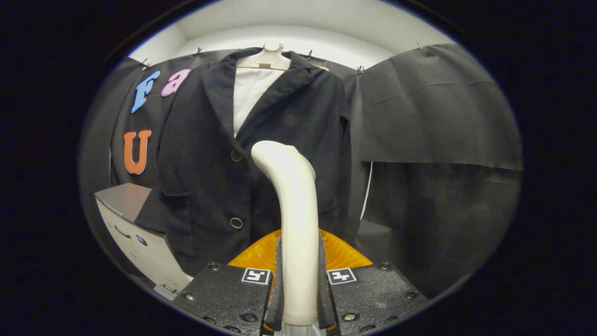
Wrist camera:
Guess how far the matt black woven cloth jacket at (205, 154) is from the lens.

0.205m

Find the depth of pixel (193, 224).

0.192m

What is the distance between the camera and pixel (233, 66)?

0.223m

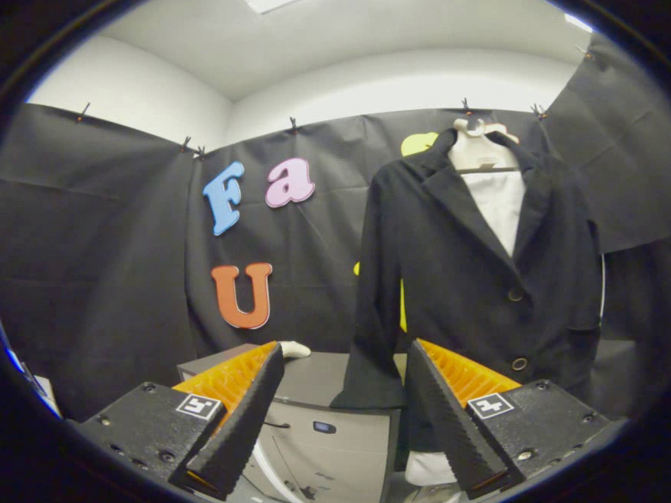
Guess how far pixel (356, 118) is from the lens.

0.922m

Find the depth of pixel (202, 273).

0.965m

What is the distance between the camera and pixel (258, 99)?

1.434m

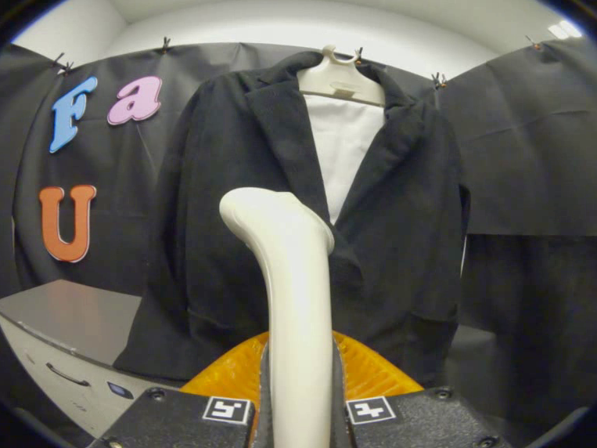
Guess how far pixel (459, 279) is from the lens.

0.275m

Find the depth of the dark jacket at (215, 271).

0.235m

What is the distance between the camera and pixel (324, 126)?

0.287m

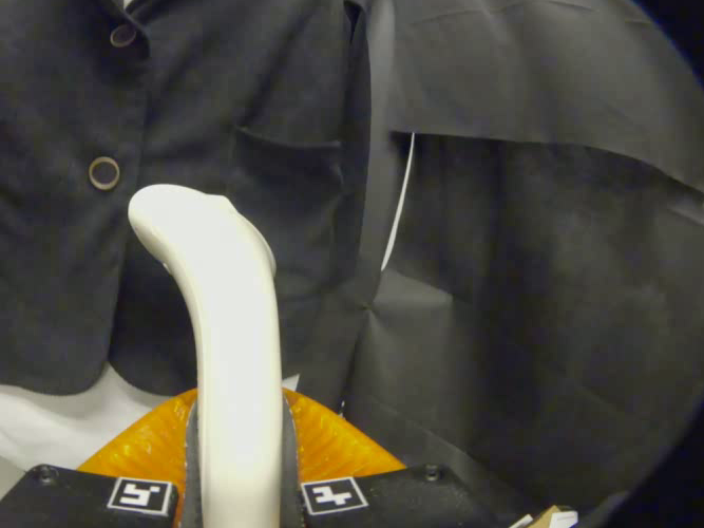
Guess how far pixel (249, 319) is from the lens.

0.114m

Find the depth of the black jacket at (151, 146).

0.183m

What is the distance between the camera and the white garment steamer at (221, 335)?

0.108m

